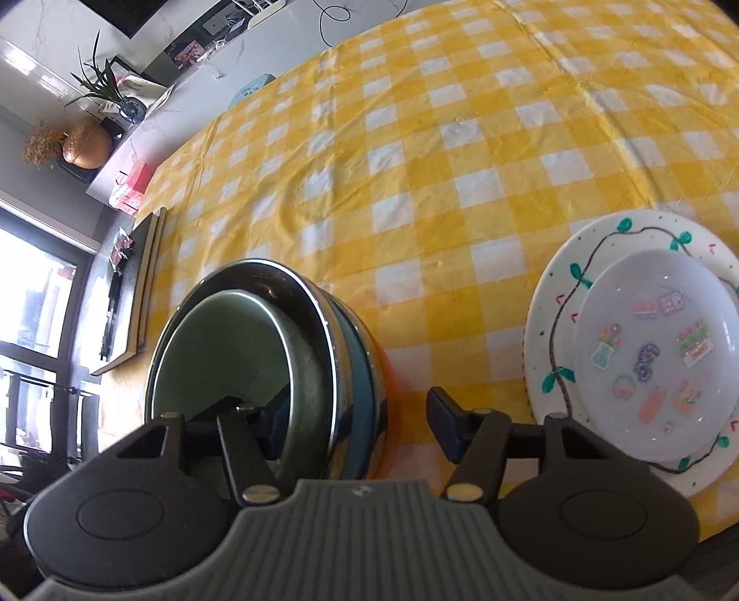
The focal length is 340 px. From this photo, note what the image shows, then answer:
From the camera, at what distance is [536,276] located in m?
0.175

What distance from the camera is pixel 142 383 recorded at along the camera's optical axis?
326 millimetres

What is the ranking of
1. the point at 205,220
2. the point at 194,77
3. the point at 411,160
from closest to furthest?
the point at 411,160
the point at 205,220
the point at 194,77

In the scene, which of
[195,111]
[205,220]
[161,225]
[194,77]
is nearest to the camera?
[205,220]

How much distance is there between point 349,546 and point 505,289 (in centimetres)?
16.7

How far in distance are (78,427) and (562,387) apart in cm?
242.7

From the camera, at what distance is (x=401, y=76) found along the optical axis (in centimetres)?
28.5

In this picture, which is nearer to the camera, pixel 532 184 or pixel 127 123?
pixel 532 184

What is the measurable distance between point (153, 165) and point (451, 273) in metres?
2.035

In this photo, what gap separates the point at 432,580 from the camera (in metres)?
0.036

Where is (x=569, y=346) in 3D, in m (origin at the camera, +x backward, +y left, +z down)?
(-0.140, -0.096, 0.016)

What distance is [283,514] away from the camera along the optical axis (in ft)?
0.162

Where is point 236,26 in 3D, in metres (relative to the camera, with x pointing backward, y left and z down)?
(-1.076, 0.572, -1.279)

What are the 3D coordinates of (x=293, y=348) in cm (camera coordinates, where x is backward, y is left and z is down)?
(-10.7, 2.2, 1.1)

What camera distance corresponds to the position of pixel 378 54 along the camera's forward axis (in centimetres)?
31.8

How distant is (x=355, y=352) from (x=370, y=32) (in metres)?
0.451

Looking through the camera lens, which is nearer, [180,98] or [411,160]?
[411,160]

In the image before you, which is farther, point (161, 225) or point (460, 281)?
point (161, 225)

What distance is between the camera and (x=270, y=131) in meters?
0.357

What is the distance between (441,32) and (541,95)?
17.0 cm

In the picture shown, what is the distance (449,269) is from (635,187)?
0.450ft

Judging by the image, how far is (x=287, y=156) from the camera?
32.0cm

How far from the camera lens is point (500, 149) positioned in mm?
209
